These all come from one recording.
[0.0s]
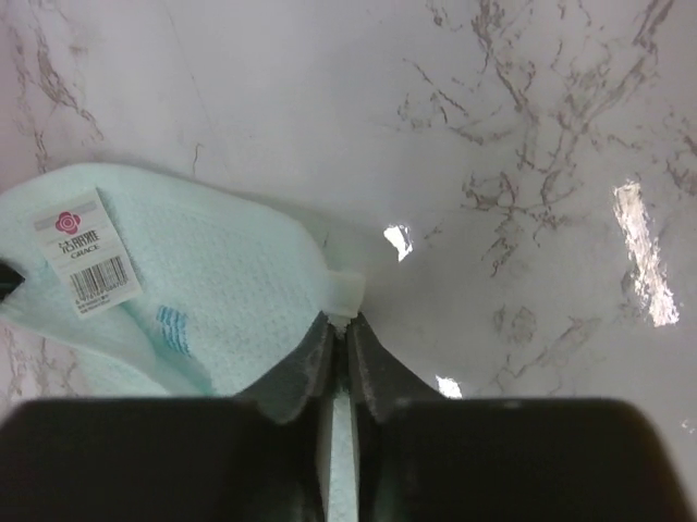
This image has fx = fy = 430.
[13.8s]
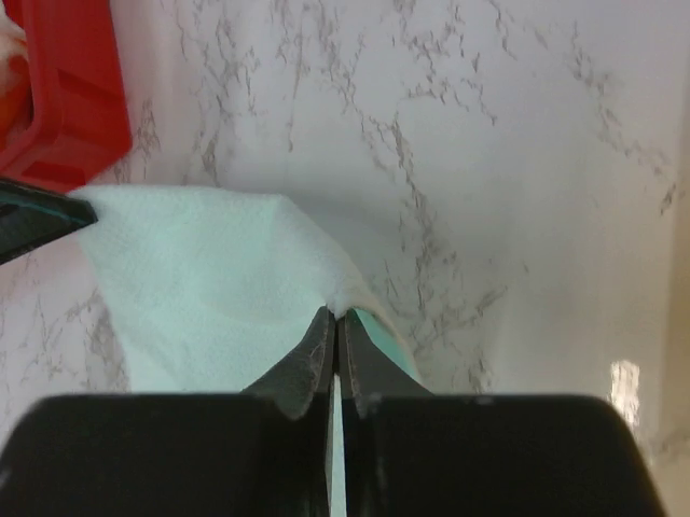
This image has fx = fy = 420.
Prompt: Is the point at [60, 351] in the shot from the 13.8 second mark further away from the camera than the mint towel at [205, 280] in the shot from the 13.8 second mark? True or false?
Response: true

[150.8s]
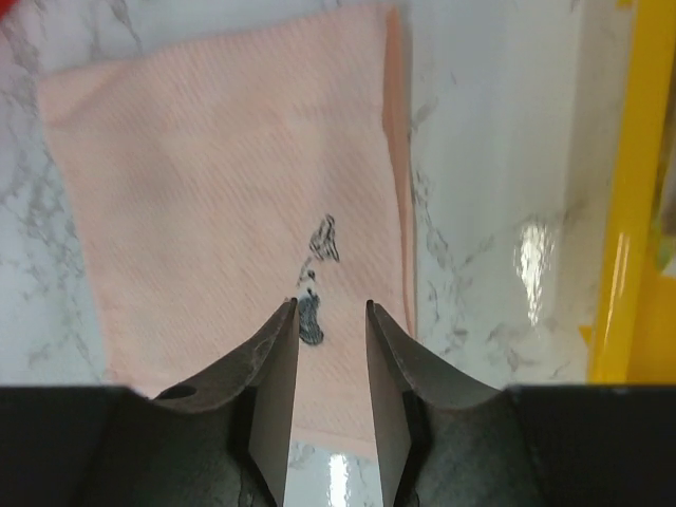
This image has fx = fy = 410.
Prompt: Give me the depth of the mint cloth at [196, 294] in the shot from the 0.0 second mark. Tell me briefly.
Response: It's about 6.9 inches away.

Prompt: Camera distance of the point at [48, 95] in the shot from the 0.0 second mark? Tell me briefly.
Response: I'd estimate 7.4 inches.

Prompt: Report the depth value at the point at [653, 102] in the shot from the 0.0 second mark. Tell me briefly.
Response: 4.2 inches or so.

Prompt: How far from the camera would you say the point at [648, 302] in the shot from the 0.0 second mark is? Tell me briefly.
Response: The depth is 4.6 inches.

